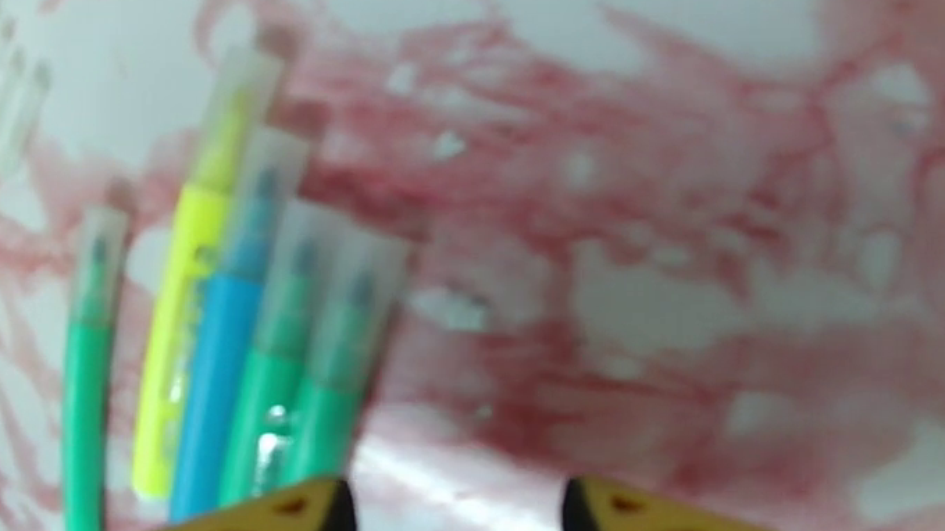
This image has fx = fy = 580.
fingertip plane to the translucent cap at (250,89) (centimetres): 8
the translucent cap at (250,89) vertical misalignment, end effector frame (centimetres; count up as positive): 5
